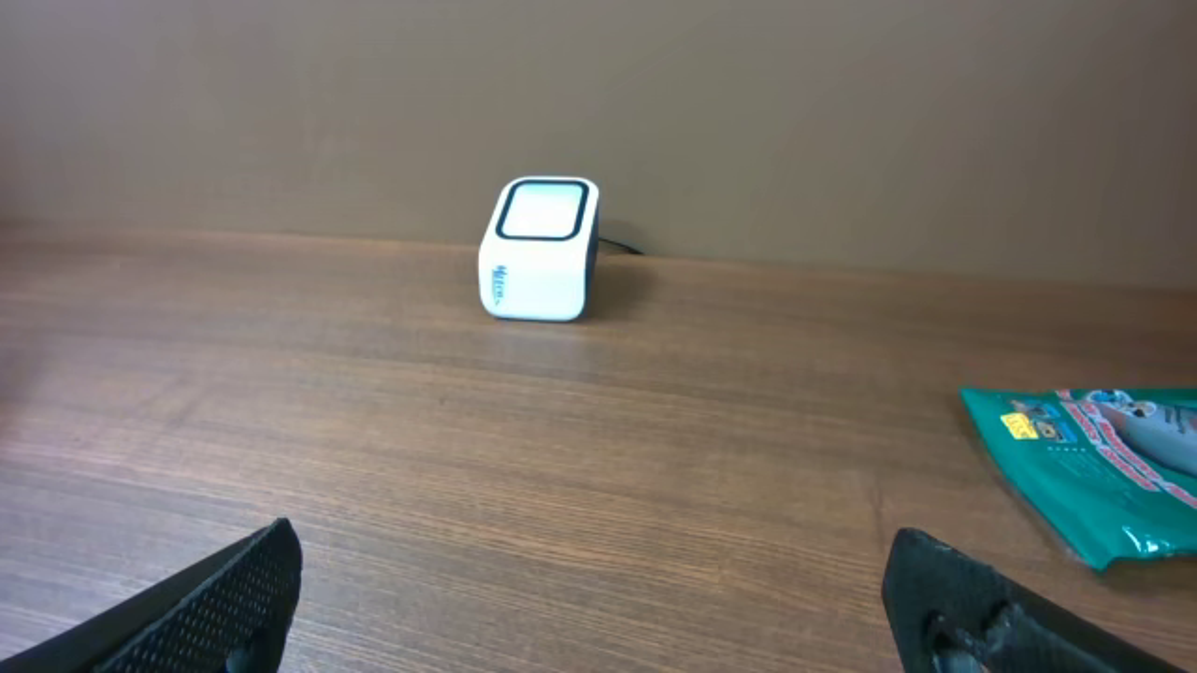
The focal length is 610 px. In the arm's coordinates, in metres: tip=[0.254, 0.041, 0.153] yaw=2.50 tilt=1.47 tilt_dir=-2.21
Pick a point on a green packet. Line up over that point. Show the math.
Green packet: pixel (1091, 447)
Going straight down, the gripper lands: below the picture
Error right in the picture ~ 0.270 m
Error up in the picture ~ 0.192 m
Picture right, in the arm's axes = (cos(yaw), sin(yaw)) = (cos(2.50), sin(2.50)) = (-0.801, 0.598)
Picture up, in the arm's axes = (-sin(yaw), cos(yaw)) = (-0.598, -0.801)
Move = error right * picture right + error up * picture up = 0.270 * (-0.801, 0.598) + 0.192 * (-0.598, -0.801) = (-0.331, 0.008) m
Goal = tip + move = (0.254, 0.041) + (-0.331, 0.008) = (-0.077, 0.049) m
Distance to move = sqrt((-0.331)**2 + 0.008**2) = 0.331 m
Lined up before moving (within 0.02 m)? 0.331 >= 0.02, so no
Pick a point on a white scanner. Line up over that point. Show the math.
White scanner: pixel (537, 242)
Going straight down, the gripper lands: below the picture
Error right in the picture ~ -0.049 m
Error up in the picture ~ 0.396 m
Picture right, in the arm's axes = (cos(yaw), sin(yaw)) = (cos(2.50), sin(2.50)) = (-0.801, 0.598)
Picture up, in the arm's axes = (-sin(yaw), cos(yaw)) = (-0.598, -0.801)
Move = error right * picture right + error up * picture up = -0.049 * (-0.801, 0.598) + 0.396 * (-0.598, -0.801) = (-0.198, -0.346) m
Goal = tip + move = (0.254, 0.041) + (-0.198, -0.346) = (0.056, -0.305) m
Distance to move = sqrt((-0.198)**2 + (-0.346)**2) = 0.399 m
Lined up before moving (within 0.02 m)? 0.399 >= 0.02, so no
